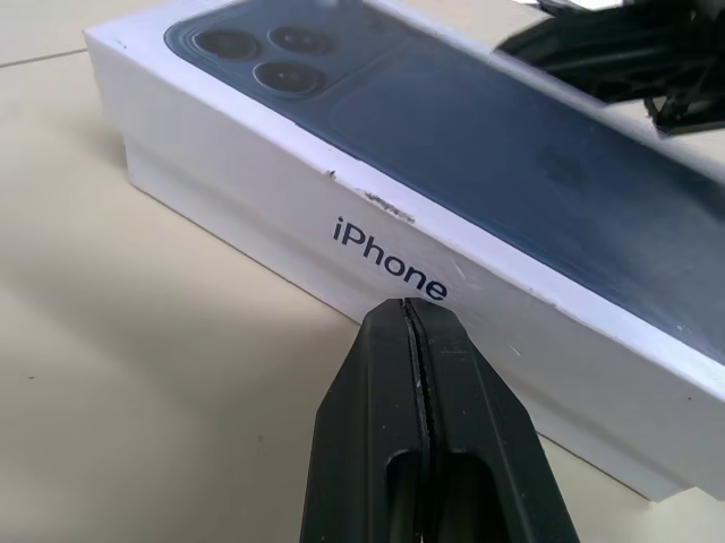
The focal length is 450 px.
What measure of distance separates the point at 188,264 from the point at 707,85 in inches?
6.65

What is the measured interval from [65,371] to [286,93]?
0.077m

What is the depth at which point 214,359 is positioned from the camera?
100 mm

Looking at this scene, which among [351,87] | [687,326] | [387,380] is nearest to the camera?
[387,380]

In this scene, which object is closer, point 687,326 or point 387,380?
point 387,380

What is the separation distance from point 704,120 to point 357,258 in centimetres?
14.2

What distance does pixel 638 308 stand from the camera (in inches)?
3.48

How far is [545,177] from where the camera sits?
0.111 m

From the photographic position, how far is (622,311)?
8.6cm

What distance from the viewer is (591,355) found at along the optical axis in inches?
3.39

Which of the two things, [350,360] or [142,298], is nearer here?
[350,360]

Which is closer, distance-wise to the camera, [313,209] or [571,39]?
[313,209]

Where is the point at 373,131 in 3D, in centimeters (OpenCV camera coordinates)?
(0.2, -3.3, 10.3)

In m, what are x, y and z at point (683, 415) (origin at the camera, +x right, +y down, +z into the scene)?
(0.062, 0.027, 0.085)

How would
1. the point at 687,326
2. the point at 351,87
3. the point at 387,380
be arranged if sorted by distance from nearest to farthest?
1. the point at 387,380
2. the point at 687,326
3. the point at 351,87

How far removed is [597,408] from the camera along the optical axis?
0.095 meters

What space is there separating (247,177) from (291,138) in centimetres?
1.6

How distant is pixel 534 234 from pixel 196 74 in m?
0.082

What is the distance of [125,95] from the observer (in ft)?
0.348

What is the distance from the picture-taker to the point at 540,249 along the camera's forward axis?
0.092 metres

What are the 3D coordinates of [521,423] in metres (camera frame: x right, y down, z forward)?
(0.023, 0.022, 0.063)

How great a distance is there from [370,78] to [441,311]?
0.070m

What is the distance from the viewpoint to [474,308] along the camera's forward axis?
3.60 inches
